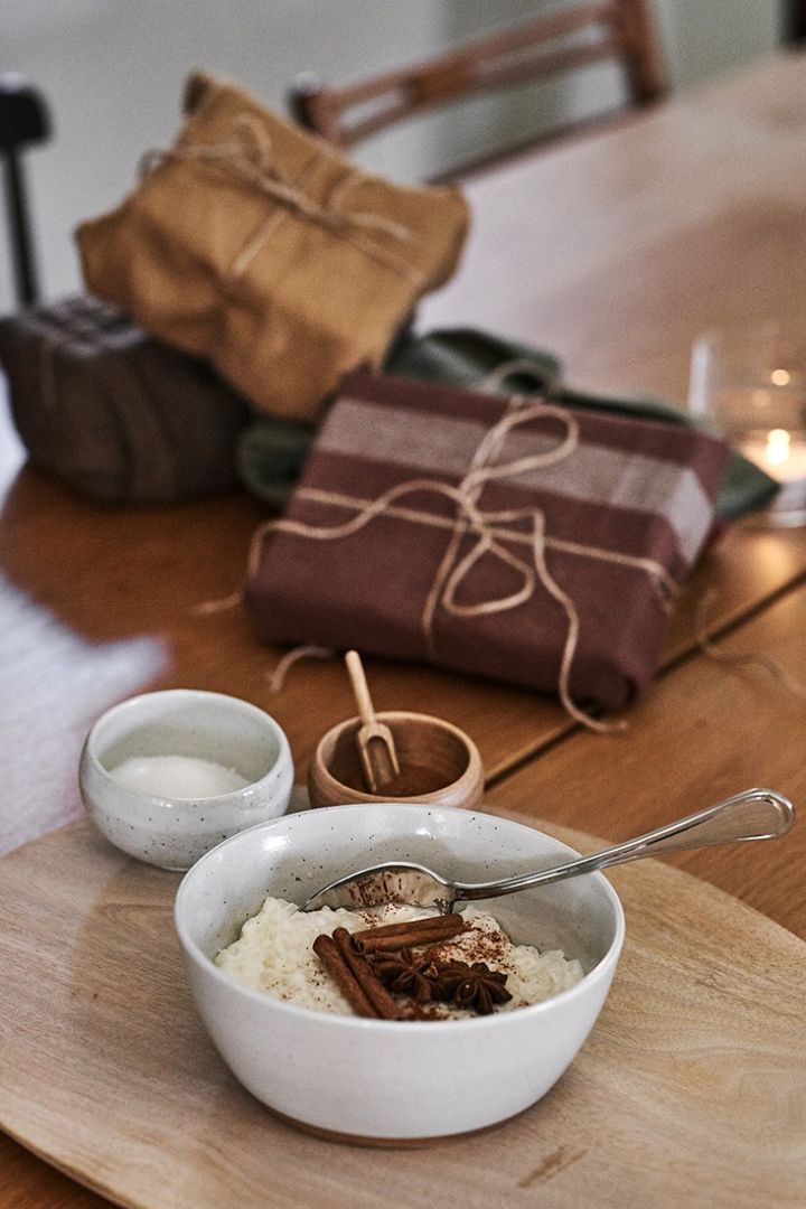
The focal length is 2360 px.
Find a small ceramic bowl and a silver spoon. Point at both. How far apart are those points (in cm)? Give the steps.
Small ceramic bowl: pixel (396, 1051), depth: about 77.1 cm
Silver spoon: pixel (650, 844), depth: about 84.8 cm
Gap across the image: about 10.9 cm
Depth gap = 84.8 - 77.1 = 7.7 cm
Total distance = sqrt(gap across the image^2 + depth gap^2) = sqrt(10.9^2 + 7.7^2) = 13.3 cm
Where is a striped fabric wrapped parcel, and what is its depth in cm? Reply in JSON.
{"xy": [488, 537], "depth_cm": 106.7}
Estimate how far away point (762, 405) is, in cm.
124.1
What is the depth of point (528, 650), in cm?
103.3
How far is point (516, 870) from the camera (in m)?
0.86
